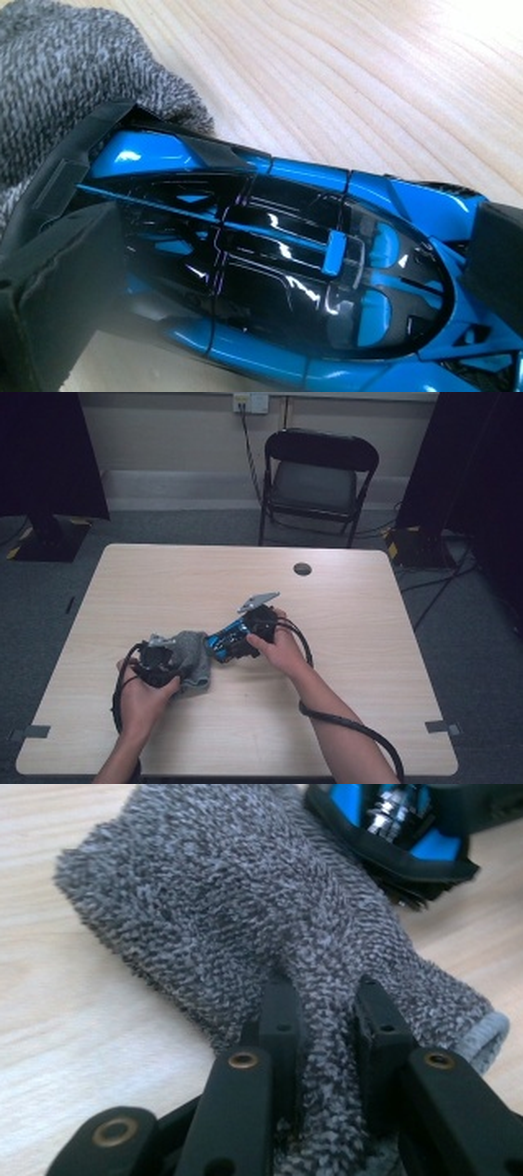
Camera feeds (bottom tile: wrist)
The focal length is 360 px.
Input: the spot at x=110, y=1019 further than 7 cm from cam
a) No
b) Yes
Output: b) Yes
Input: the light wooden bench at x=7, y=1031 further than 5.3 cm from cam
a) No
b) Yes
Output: b) Yes
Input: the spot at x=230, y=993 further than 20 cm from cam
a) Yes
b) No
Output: b) No
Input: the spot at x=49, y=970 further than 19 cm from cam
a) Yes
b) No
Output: b) No
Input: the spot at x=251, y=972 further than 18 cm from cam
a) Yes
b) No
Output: b) No
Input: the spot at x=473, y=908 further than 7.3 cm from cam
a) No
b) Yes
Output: b) Yes
